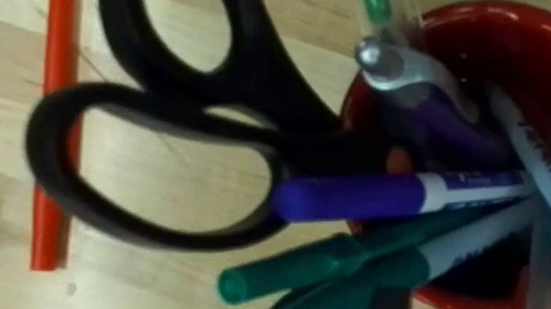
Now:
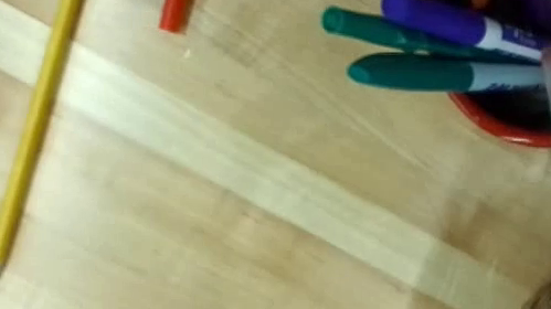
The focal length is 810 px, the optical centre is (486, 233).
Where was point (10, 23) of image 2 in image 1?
out of view
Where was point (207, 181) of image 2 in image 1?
out of view
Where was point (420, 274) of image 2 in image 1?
out of view
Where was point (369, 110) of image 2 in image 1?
hidden
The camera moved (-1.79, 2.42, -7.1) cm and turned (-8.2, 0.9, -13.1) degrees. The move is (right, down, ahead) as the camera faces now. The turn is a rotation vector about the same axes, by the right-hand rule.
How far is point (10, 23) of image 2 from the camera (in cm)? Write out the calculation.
Match in image 1: out of view, so can't triangulate
Estimated depth ≈ 34.9 cm
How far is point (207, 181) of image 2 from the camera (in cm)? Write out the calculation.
Match in image 1: out of view, so can't triangulate
Estimated depth ≈ 37.1 cm
